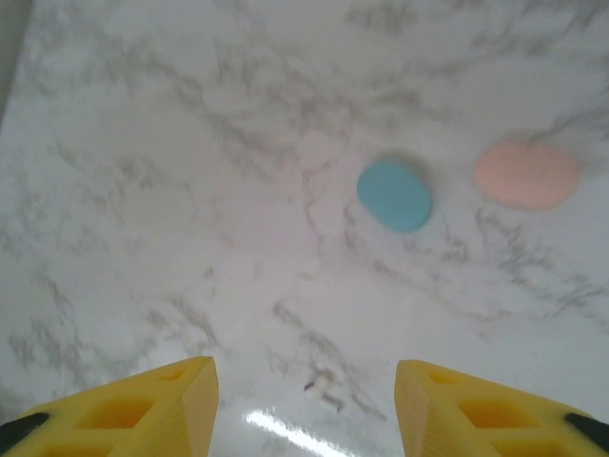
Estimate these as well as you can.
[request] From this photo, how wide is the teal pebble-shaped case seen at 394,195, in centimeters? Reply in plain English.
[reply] A gripper closing on the teal pebble-shaped case seen at 394,195 needs an opening of about 4.2 centimeters.
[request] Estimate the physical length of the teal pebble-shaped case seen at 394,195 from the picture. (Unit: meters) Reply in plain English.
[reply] The overall length of the teal pebble-shaped case seen at 394,195 works out to 0.060 meters.
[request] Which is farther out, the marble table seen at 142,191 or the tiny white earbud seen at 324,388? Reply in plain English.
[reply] Seen from the camera, of the marble table seen at 142,191 and the tiny white earbud seen at 324,388 the further one is the marble table.
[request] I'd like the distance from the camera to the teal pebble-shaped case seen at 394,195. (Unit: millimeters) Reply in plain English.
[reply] The z-distance from the camera to the teal pebble-shaped case seen at 394,195 is 274 millimeters.
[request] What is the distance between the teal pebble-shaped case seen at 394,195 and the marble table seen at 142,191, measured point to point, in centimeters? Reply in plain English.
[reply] The Euclidean distance from the teal pebble-shaped case seen at 394,195 to the marble table seen at 142,191 measures 29.2 centimeters.
